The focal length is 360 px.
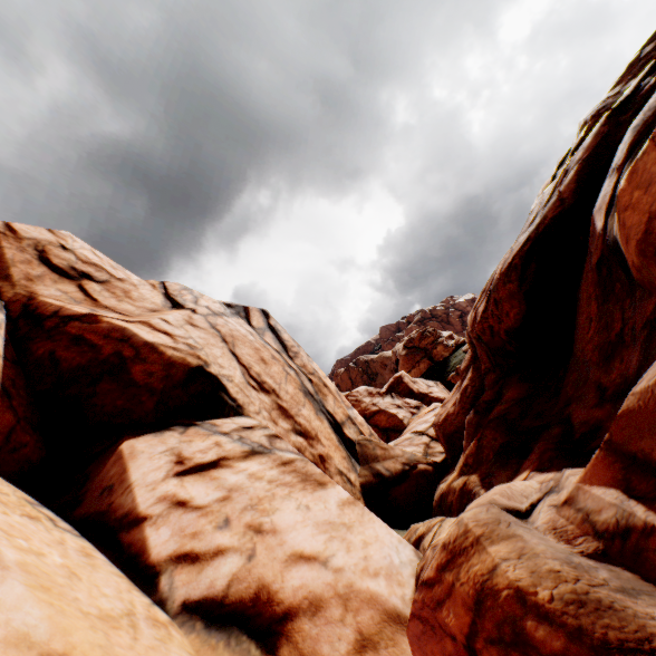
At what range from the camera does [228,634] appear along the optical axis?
473 cm

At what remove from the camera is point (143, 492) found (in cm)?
702

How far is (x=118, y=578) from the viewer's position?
207 inches

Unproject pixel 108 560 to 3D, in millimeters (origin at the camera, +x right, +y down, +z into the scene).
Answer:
(-3646, 3871, 5978)

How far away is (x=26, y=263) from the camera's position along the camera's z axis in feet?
37.7

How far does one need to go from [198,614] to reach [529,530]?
449cm

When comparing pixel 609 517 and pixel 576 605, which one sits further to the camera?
pixel 609 517

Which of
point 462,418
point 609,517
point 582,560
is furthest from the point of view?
point 462,418

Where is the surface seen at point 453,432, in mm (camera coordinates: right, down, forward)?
(5349, 4463, 15290)

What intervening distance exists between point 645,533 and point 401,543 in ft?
13.7

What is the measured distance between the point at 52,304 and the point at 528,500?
41.6 ft

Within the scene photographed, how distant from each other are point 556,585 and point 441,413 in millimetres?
14810

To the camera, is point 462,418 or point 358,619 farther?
point 462,418

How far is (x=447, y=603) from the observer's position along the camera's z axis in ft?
11.7

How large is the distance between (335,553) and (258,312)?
14.4 metres

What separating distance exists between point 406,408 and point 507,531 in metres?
29.4

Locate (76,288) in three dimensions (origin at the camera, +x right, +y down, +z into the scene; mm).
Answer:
(-8709, -1360, 12333)

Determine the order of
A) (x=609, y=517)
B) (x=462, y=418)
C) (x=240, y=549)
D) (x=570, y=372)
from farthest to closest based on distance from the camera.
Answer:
1. (x=462, y=418)
2. (x=570, y=372)
3. (x=240, y=549)
4. (x=609, y=517)

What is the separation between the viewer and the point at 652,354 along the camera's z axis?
191 inches

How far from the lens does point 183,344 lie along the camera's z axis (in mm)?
11411

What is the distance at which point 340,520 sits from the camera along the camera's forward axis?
6880 millimetres

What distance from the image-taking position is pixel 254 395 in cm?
1311

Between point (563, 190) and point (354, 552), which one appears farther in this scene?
point (563, 190)
